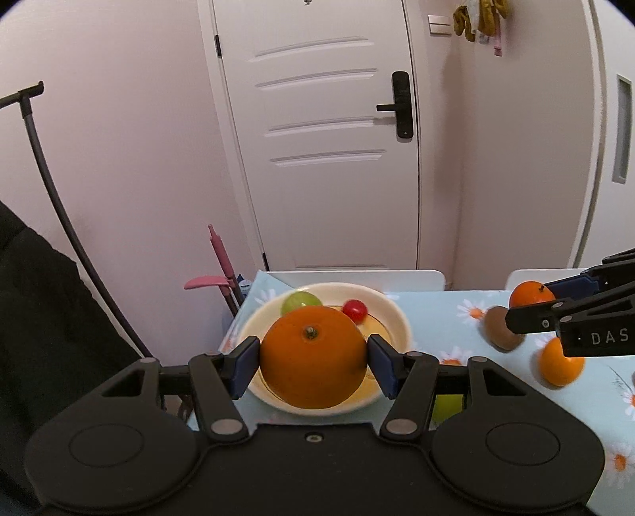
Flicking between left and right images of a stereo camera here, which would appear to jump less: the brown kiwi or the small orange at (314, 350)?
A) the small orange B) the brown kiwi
B

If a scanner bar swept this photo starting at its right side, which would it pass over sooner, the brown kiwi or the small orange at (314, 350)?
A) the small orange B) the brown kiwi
B

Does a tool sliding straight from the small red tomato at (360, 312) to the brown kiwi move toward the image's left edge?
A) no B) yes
A

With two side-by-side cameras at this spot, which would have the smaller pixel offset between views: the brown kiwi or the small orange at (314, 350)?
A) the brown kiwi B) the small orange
A

